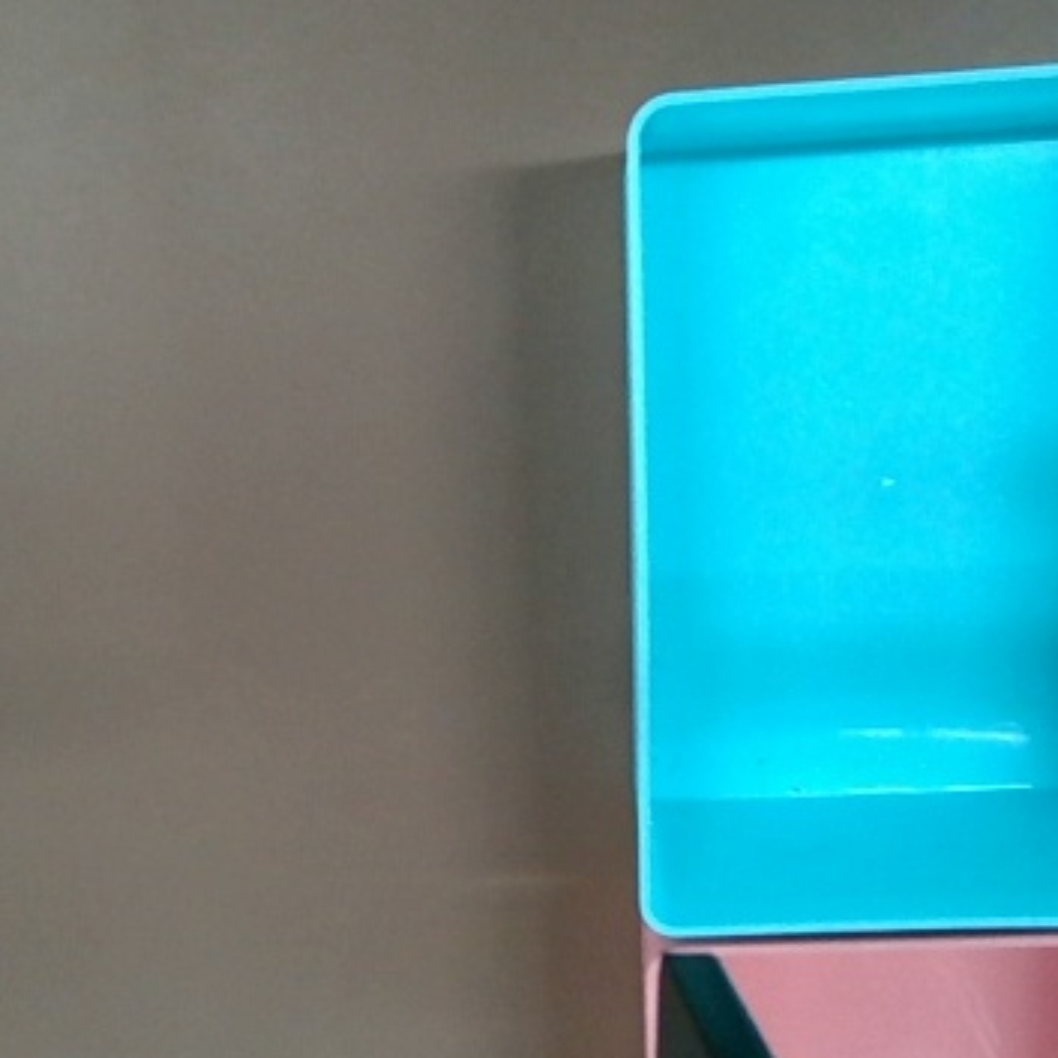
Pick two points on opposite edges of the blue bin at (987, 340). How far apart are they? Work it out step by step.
Real size ≈ 31.8 cm
Edge pixels: (991, 72), (1005, 926)
Size in the image = √((1005 − 991)² + (926 − 72)²) = 854 px
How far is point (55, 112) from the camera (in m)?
0.50
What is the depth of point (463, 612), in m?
0.54
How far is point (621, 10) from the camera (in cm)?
47.3
